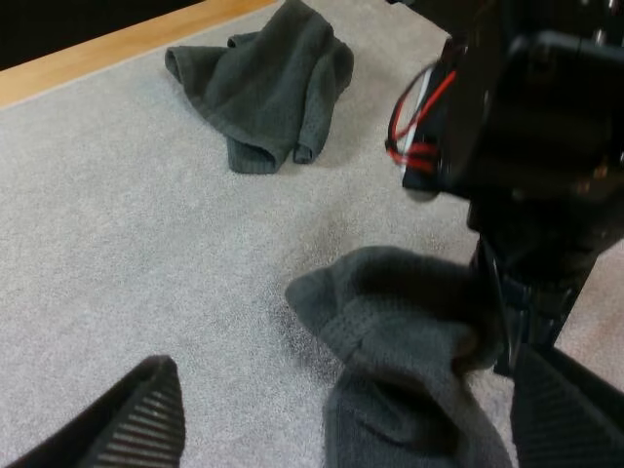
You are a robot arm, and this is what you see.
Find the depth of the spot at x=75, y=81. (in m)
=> It's about 0.599 meters away.
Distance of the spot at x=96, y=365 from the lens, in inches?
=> Close to 16.8 inches.
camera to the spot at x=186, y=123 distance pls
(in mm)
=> I'd say 584 millimeters.
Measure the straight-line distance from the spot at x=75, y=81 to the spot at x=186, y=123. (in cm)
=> Just about 12.4 centimeters.
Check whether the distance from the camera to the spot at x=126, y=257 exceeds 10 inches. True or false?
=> True
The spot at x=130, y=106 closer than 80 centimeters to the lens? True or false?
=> True
